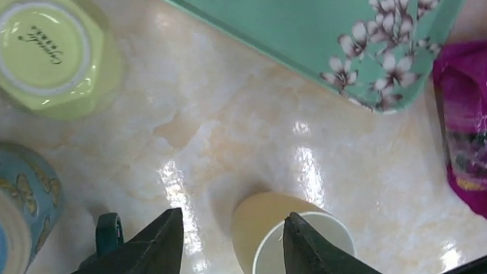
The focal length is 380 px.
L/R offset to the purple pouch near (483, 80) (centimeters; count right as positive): +21.3
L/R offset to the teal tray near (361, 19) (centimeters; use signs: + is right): +11.7
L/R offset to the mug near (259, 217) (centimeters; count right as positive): +2.2
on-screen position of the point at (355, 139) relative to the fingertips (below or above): above
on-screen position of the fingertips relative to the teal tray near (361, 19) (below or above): below
